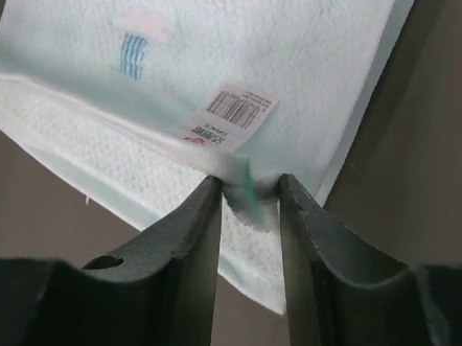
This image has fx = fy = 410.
(1) Tell me if the tool tip is pointed at the towel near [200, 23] with no more than 1 cm of miss. (yes/no)
Solution: no
(2) After a 6 cm push forward along its pointing axis, is the end effector still shy of the towel? (yes/no)
Solution: yes
(3) Suppose you drive the end effector forward by 3 cm. Would you still come up short of the small white label near [236, 112]? (yes/no)
Solution: yes
